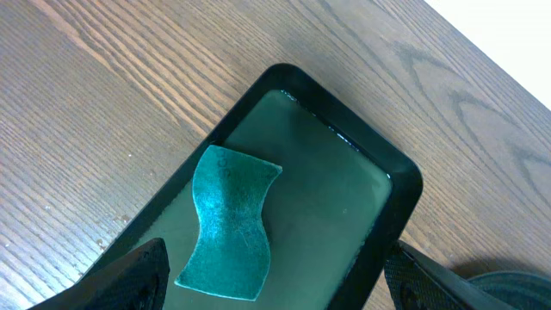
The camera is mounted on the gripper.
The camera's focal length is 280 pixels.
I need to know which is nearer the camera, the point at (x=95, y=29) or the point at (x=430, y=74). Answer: point at (x=95, y=29)
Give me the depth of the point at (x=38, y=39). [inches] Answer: 9.8
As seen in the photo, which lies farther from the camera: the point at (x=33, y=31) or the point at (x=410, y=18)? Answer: point at (x=410, y=18)
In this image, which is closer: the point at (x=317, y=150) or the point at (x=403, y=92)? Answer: point at (x=317, y=150)
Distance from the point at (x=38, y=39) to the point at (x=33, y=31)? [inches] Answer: 0.3
